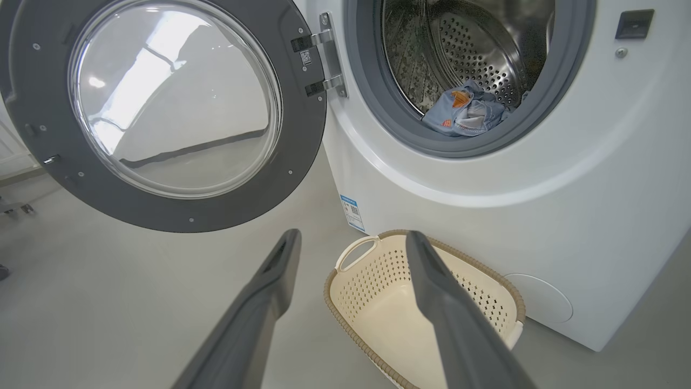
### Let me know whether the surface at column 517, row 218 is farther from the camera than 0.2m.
yes

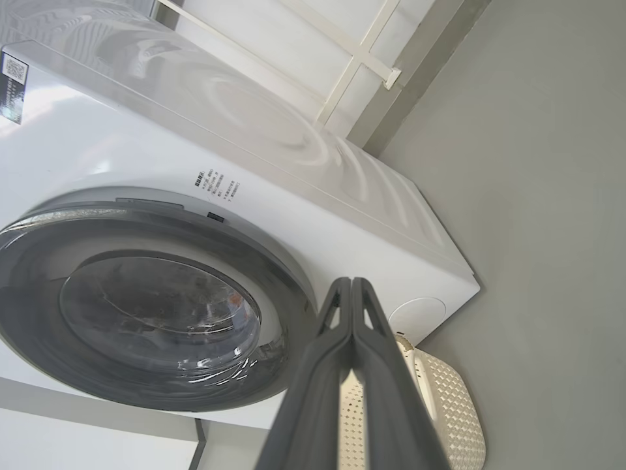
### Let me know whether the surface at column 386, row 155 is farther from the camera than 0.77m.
yes

